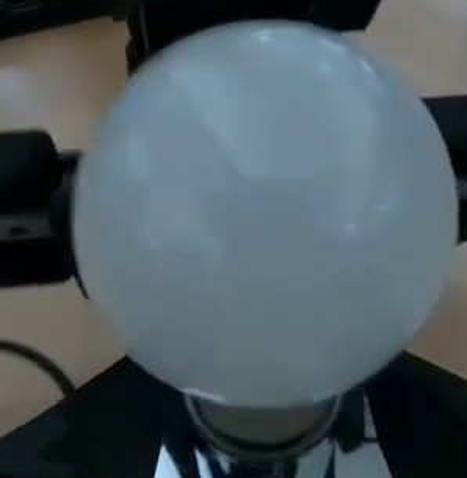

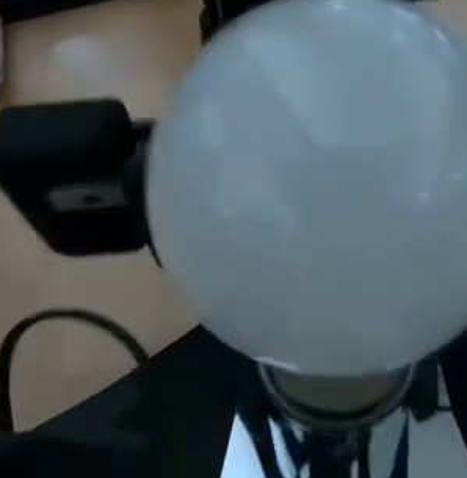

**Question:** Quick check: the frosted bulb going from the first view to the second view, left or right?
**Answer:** Right.

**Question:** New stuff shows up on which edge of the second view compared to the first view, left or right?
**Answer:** Left.

